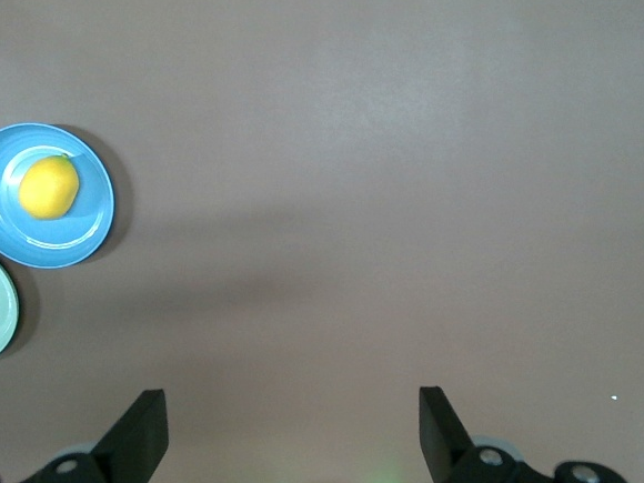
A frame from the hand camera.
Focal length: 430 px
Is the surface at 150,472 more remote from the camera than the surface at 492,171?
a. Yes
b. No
b. No

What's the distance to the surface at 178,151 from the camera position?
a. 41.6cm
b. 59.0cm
b. 59.0cm

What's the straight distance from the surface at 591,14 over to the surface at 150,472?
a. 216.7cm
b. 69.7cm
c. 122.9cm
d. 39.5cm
b. 69.7cm

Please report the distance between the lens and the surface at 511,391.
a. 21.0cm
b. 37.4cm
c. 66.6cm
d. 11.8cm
c. 66.6cm

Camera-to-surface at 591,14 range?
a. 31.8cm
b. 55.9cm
b. 55.9cm

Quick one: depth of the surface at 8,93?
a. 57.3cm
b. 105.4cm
a. 57.3cm

